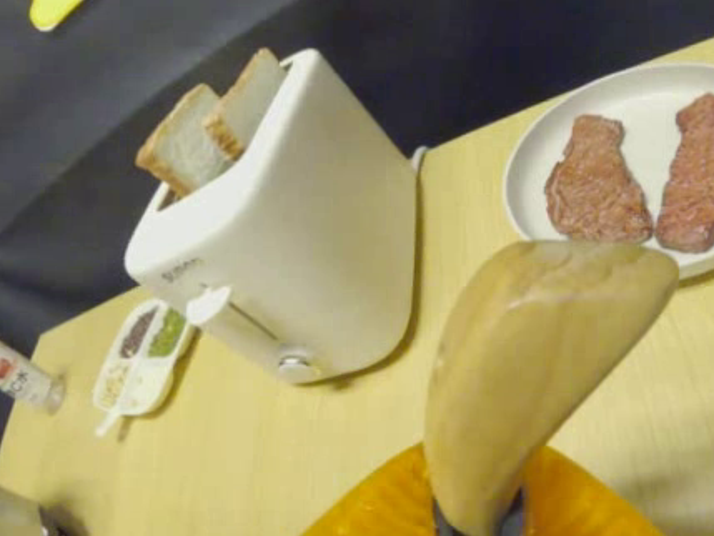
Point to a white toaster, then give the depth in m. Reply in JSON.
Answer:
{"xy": [283, 237], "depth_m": 0.285}

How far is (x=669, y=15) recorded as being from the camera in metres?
0.458

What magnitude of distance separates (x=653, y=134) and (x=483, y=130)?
17.1 centimetres

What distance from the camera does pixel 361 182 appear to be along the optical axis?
1.178ft

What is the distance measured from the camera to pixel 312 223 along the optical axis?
0.298 m

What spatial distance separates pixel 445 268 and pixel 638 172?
0.152 meters

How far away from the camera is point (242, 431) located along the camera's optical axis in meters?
0.393

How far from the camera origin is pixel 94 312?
2.525 feet

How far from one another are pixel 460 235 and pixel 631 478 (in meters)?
0.235

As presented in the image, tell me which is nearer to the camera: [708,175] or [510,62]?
[708,175]

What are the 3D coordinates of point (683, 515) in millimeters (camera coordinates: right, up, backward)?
(130, -125, -174)

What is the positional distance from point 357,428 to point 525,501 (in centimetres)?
23.1

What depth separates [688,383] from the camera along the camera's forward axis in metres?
0.210

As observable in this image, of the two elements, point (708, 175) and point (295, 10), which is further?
point (295, 10)

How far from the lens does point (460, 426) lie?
0.298 ft

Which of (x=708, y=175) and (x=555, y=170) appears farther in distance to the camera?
(x=555, y=170)

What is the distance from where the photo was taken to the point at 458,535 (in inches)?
3.90

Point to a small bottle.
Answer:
(0, 365)

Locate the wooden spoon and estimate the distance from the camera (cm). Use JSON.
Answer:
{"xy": [541, 353], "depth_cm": 8.0}

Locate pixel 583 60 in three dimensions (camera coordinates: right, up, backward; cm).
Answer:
(24.4, 26.2, -51.6)
